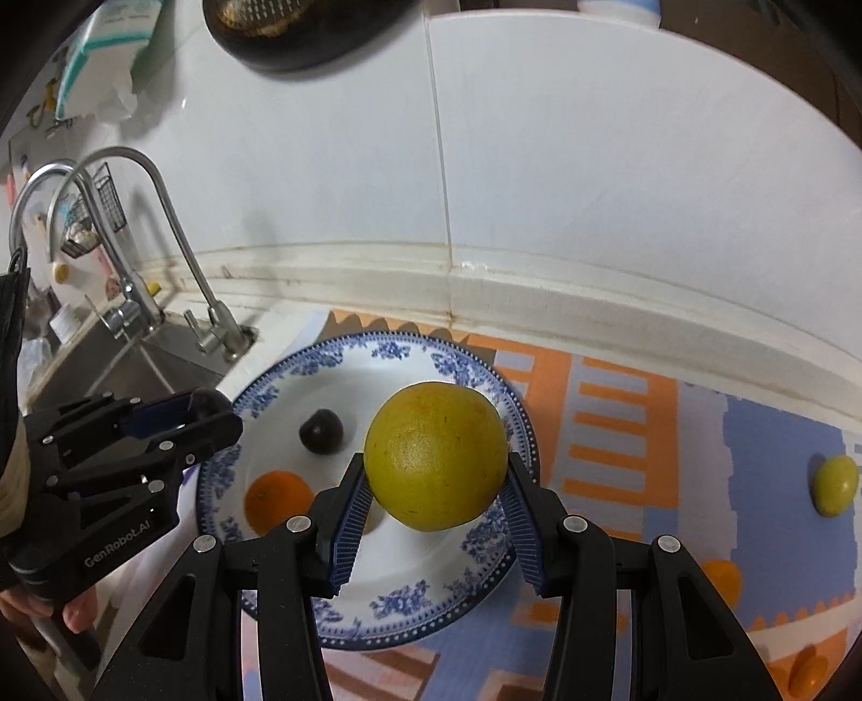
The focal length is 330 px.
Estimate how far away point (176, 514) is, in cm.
8.5
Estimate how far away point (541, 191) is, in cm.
19.2
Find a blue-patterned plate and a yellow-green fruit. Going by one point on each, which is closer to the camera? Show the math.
Blue-patterned plate: at (414, 583), depth ≈ 13.5 cm
Yellow-green fruit: at (435, 444), depth ≈ 8.9 cm
Depths: 8.9 < 13.5
Answer: yellow-green fruit
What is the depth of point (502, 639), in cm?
11.5
